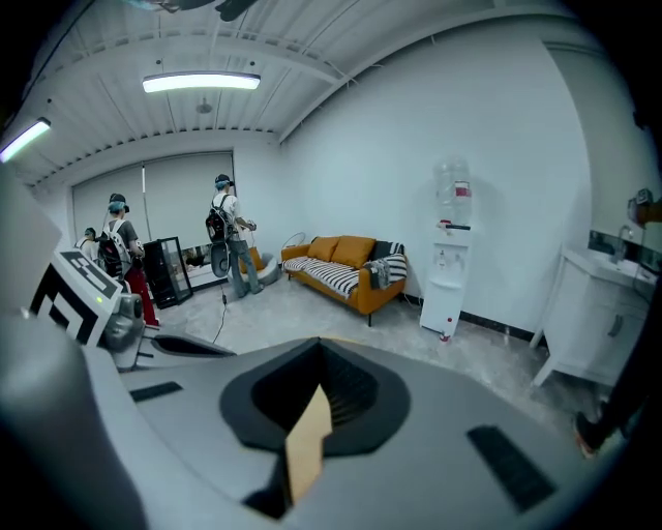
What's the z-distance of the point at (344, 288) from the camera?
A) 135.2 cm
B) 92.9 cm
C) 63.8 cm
A
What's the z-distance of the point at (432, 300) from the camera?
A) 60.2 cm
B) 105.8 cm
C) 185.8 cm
B
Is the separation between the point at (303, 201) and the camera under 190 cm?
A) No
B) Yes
A
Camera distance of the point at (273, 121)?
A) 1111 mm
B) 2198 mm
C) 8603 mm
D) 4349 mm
B
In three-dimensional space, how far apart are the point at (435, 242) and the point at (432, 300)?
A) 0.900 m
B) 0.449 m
B
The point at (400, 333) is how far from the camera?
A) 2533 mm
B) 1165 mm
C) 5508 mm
B
